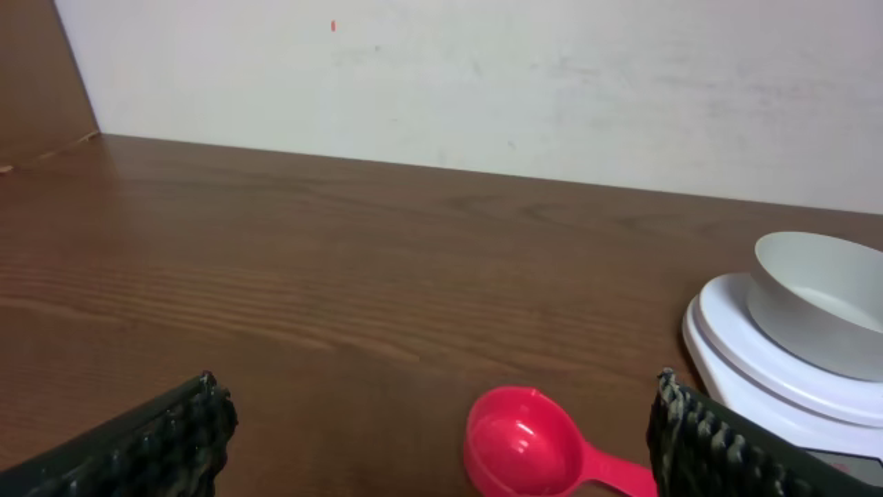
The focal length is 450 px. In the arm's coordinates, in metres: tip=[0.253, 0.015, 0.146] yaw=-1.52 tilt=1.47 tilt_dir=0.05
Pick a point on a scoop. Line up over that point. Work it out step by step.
Scoop: at (529, 456)
Where the gripper would land: below the image
Error right in the image ≈ 0.058 m
Error up in the image ≈ 0.088 m
Image right, in the arm's axes = (cos(yaw), sin(yaw)) = (cos(-1.52), sin(-1.52)) = (0.051, -0.999)
Image up, in the arm's axes = (-sin(yaw), cos(yaw)) = (0.999, 0.051)
Move = error right × image right + error up × image up = 0.058 × (0.051, -0.999) + 0.088 × (0.999, 0.051) = (0.091, -0.053) m
Goal = tip + move = (0.253, 0.015) + (0.091, -0.053) = (0.344, -0.038) m
Distance to move = √(0.091² + (-0.053)²) = 0.105 m
Lined up to begin with (within 0.02 m)? 0.105 ≥ 0.02, so no
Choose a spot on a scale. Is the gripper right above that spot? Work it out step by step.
Scale: at (817, 406)
Where the gripper would land: below the image
Error right in the image ≈ 0.230 m
Error up in the image ≈ 0.111 m
Image right, in the arm's axes = (cos(yaw), sin(yaw)) = (cos(-1.52), sin(-1.52)) = (0.051, -0.999)
Image up, in the arm's axes = (-sin(yaw), cos(yaw)) = (0.999, 0.051)
Move = error right × image right + error up × image up = 0.230 × (0.051, -0.999) + 0.111 × (0.999, 0.051) = (0.123, -0.224) m
Goal = tip + move = (0.253, 0.015) + (0.123, -0.224) = (0.376, -0.209) m
Distance to move = √(0.123² + (-0.224)²) = 0.256 m
Lined up (within 0.02 m)? 0.256 ≥ 0.02, so no
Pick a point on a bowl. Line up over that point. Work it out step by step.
Bowl: at (817, 274)
Where the gripper would land: below the image
Error right in the image ≈ 0.280 m
Error up in the image ≈ 0.205 m
Image right, in the arm's axes = (cos(yaw), sin(yaw)) = (cos(-1.52), sin(-1.52)) = (0.051, -0.999)
Image up, in the arm's axes = (-sin(yaw), cos(yaw)) = (0.999, 0.051)
Move = error right × image right + error up × image up = 0.280 × (0.051, -0.999) + 0.205 × (0.999, 0.051) = (0.219, -0.269) m
Goal = tip + move = (0.253, 0.015) + (0.219, -0.269) = (0.472, -0.254) m
Distance to move = √(0.219² + (-0.269)²) = 0.347 m
Lined up to begin with (within 0.02 m)? 0.347 ≥ 0.02, so no
